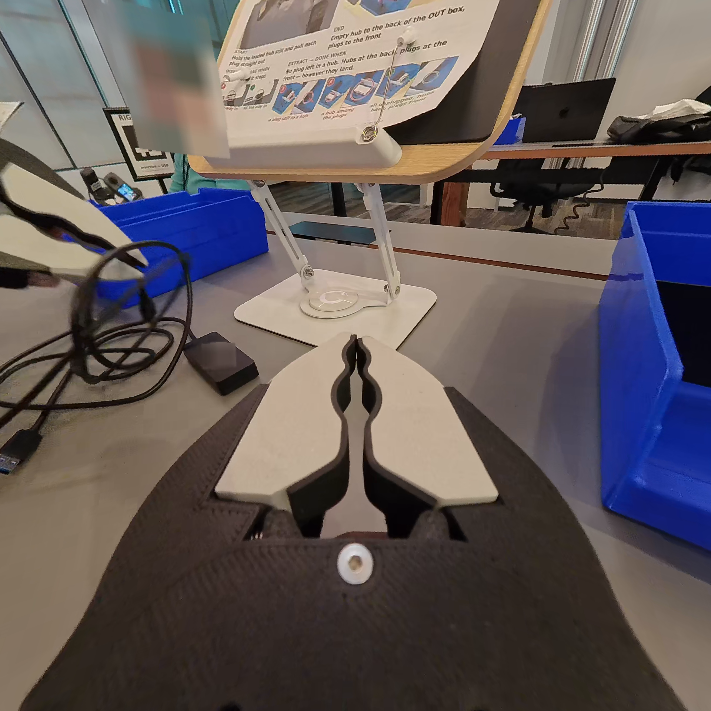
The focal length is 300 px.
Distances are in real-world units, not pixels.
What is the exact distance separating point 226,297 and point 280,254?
0.575 feet

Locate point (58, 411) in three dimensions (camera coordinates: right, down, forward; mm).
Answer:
(-266, 50, 268)

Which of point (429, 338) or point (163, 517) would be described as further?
point (429, 338)

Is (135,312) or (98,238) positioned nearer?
(98,238)

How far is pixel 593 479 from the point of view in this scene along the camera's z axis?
0.599 feet

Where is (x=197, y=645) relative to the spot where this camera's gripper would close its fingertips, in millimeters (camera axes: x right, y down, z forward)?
(-22, 48, -103)

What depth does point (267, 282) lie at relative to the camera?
0.461 meters

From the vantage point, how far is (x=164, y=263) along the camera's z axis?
1.427 ft

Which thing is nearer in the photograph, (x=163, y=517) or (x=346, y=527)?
(x=163, y=517)

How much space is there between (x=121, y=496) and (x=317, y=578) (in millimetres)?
220

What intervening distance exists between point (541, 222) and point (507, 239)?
3.205 m

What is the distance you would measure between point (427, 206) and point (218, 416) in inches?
175.71

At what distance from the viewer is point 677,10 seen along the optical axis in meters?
2.547

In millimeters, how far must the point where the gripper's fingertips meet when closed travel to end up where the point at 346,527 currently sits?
111

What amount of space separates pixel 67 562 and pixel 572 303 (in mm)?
481

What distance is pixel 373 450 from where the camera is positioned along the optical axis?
7.5 centimetres

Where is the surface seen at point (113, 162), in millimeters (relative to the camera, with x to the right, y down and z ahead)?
(-3341, -2657, 4112)

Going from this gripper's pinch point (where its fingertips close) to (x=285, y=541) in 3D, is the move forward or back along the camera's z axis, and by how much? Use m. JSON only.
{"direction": "back", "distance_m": 0.092}

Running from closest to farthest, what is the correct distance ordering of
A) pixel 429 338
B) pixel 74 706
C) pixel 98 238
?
pixel 74 706
pixel 98 238
pixel 429 338

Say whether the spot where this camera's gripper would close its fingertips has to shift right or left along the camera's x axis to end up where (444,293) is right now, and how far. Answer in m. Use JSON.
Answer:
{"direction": "right", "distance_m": 0.116}

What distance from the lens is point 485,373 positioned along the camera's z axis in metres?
0.265

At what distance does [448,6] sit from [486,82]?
76mm

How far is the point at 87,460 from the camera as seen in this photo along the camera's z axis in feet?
0.732

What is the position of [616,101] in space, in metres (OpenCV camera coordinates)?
(2.610, -2.543, 2.989)

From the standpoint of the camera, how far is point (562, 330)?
30.4 cm

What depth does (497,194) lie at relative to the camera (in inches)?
88.35

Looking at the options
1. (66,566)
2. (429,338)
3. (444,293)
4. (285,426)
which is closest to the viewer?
(285,426)
